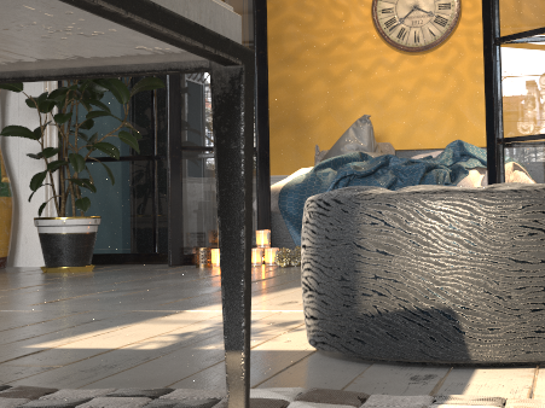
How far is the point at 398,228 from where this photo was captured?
201cm

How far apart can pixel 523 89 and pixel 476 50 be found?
2966mm

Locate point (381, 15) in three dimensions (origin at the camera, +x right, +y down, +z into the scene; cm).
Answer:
(89, -155, 868)

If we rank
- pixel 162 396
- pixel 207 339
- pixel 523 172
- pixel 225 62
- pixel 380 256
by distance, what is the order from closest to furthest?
pixel 225 62, pixel 162 396, pixel 380 256, pixel 207 339, pixel 523 172

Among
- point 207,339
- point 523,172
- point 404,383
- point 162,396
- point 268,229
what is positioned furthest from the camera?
point 268,229

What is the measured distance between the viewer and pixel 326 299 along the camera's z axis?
7.04ft

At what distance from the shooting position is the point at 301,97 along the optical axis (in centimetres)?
891

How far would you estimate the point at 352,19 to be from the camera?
880cm

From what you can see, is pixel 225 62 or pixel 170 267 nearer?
pixel 225 62

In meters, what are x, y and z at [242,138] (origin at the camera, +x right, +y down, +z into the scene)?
(-0.03, -0.06, 1.03)

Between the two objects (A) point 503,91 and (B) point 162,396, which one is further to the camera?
(A) point 503,91

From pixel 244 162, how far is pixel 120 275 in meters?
4.39

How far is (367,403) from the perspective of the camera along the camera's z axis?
1.60 m

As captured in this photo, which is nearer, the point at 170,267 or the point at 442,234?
the point at 442,234

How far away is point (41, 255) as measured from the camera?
645 centimetres

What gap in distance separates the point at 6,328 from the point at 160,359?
0.84 m

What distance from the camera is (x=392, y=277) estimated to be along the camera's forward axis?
202 cm

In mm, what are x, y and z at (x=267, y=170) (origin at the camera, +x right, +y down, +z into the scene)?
(-27, -195, 6212)

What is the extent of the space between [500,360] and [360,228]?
359 millimetres

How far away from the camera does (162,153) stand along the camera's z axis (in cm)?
641

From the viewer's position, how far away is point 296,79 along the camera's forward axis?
8928mm

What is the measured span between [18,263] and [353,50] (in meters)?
3.57

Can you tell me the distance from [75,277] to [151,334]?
2753 mm
